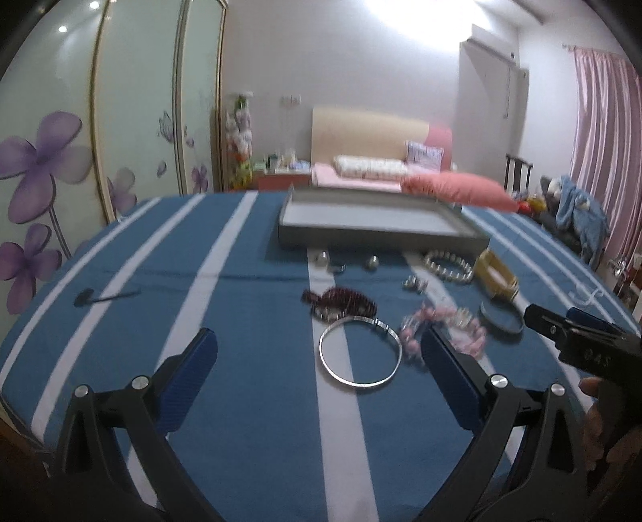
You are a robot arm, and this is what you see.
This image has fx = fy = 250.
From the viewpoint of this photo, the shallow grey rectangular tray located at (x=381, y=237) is 31.8 cm away.
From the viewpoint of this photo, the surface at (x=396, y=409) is 14.5 cm away.
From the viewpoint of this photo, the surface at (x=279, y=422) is 13.5 cm away.
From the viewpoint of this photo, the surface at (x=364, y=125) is 203.2 cm away.
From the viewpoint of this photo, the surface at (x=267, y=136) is 207.4 cm away.
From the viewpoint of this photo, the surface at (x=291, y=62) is 170.8 cm away.
